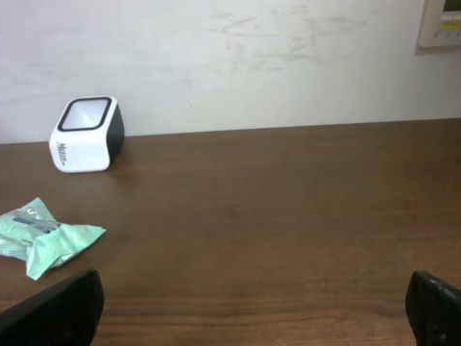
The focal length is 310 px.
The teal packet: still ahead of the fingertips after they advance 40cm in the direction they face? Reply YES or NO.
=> NO.
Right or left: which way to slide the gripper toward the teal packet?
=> left
